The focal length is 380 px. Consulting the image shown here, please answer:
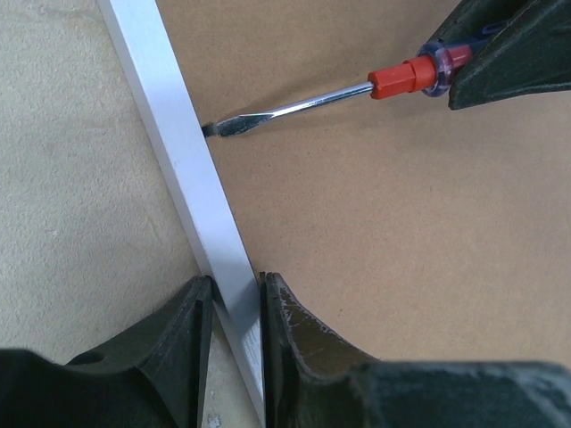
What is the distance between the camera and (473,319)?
0.231m

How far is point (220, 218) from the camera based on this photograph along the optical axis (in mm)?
144

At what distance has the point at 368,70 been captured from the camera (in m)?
0.190

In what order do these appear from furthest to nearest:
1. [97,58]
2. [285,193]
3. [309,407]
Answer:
[285,193], [97,58], [309,407]

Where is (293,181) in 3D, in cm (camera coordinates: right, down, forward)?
(0.3, -1.4, 16.5)

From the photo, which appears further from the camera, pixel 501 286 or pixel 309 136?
pixel 501 286

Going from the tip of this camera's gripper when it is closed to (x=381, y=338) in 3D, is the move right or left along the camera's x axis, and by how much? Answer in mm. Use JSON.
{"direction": "right", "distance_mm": 65}

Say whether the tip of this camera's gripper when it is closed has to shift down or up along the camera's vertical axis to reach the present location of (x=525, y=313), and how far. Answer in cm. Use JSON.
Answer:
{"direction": "down", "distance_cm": 3.9}

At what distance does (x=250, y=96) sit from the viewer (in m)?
0.154

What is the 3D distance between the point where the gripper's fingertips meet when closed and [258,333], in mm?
23

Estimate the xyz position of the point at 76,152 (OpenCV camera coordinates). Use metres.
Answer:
(-0.072, -0.021, 0.127)

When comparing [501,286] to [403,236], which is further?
[501,286]

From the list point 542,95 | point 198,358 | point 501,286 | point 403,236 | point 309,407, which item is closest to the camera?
point 309,407

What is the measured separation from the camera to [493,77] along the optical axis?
0.145 meters

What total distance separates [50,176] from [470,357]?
0.236m

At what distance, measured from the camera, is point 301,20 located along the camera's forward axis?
16.9cm

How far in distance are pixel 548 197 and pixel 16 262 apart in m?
0.316

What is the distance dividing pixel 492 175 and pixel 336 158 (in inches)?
4.87

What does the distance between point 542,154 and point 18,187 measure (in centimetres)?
30.9

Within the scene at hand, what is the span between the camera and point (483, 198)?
23.8cm

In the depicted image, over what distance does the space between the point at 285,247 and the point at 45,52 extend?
0.113 metres

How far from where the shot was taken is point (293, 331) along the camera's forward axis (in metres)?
0.090

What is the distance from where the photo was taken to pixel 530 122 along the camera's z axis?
26.9 cm

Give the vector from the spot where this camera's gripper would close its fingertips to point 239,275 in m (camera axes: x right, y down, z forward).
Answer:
(0.001, -0.003, 0.000)

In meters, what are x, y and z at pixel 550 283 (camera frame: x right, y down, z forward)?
(0.184, 0.048, 0.279)

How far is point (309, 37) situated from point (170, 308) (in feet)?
0.431
